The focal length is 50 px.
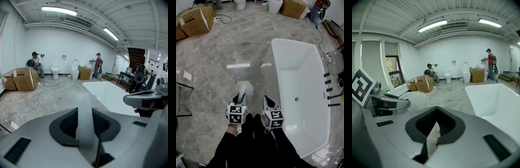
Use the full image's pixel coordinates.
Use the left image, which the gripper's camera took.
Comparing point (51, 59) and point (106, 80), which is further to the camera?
point (106, 80)

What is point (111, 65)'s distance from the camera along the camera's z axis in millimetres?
4245

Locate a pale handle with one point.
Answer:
(85,128)

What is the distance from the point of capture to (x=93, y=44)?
109.15 inches

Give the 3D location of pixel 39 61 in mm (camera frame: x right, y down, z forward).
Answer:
(-1711, -861, 1532)

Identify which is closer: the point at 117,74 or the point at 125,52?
the point at 125,52

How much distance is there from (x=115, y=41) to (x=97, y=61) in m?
1.983

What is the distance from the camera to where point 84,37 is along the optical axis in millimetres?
2361

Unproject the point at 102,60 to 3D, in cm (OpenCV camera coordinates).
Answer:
(105.6, -132.9, 275.9)

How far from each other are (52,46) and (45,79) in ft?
5.429

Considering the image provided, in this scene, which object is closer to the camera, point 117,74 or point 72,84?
point 72,84

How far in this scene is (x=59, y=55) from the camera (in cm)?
230.6

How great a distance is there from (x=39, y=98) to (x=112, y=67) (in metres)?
5.344

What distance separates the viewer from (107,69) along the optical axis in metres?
4.264

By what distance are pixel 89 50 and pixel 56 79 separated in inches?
99.88

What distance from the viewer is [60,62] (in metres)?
2.479

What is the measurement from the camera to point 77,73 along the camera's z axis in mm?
2393

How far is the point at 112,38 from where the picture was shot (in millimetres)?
2306
